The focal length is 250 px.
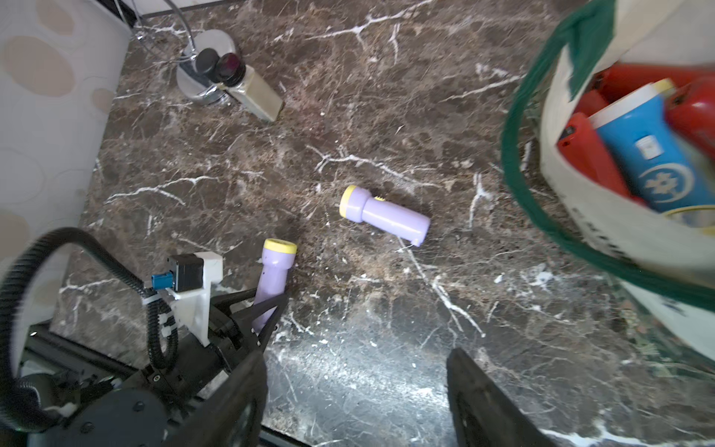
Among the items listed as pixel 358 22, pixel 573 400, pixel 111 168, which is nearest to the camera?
pixel 573 400

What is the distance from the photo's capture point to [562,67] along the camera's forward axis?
14.4 centimetres

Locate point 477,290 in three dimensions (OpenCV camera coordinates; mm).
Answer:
(154, 80, 316)

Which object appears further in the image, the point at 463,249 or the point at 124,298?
the point at 124,298

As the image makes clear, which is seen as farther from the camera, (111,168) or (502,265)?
(111,168)

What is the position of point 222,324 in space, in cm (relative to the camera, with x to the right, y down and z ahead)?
(-15.2, 10.8, 28.4)

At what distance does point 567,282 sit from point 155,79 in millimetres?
835

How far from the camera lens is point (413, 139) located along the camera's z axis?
371 millimetres

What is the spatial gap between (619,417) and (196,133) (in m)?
0.73

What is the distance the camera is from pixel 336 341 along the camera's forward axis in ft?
1.17

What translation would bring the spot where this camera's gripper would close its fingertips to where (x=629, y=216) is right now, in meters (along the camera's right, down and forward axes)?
(0.141, -0.053, 0.034)

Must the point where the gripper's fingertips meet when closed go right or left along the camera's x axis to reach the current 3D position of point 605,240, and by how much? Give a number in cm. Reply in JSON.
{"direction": "right", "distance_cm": 16.3}

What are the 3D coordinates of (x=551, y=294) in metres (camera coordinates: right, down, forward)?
(0.230, 0.079, 0.293)

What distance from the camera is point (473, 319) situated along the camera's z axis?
312mm

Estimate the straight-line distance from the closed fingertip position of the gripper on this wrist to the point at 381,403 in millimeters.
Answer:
289

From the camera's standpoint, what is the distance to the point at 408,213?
0.32 meters

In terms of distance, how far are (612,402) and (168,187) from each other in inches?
28.66

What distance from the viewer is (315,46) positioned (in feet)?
1.48

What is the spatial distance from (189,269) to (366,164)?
0.26 metres

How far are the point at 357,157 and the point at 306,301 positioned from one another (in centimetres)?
22.1

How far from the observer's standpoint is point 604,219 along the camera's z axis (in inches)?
5.86

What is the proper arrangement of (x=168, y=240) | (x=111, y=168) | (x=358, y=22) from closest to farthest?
(x=358, y=22) → (x=168, y=240) → (x=111, y=168)

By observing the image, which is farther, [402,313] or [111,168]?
[111,168]

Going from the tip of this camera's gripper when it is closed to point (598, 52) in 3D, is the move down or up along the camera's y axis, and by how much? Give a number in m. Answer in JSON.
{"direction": "up", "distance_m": 0.142}

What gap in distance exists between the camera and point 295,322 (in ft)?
1.24

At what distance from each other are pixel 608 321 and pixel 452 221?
0.626 feet

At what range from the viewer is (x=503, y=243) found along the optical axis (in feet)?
1.04
